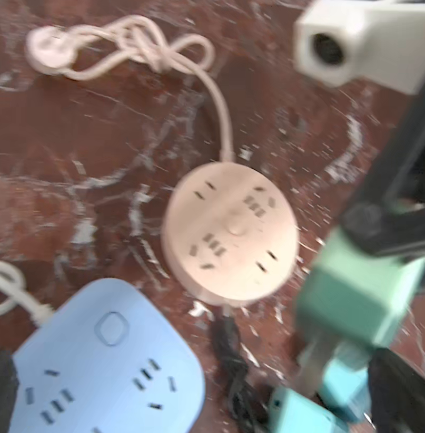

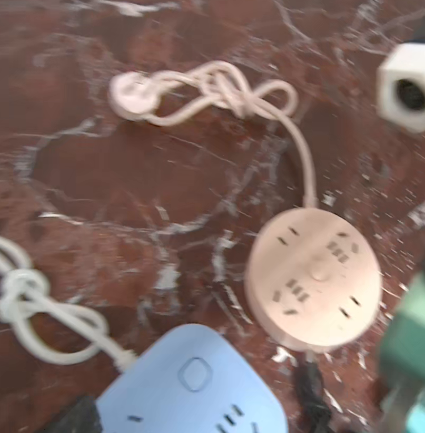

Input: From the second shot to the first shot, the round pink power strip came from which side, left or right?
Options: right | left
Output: right
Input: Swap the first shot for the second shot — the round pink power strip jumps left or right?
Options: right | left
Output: right
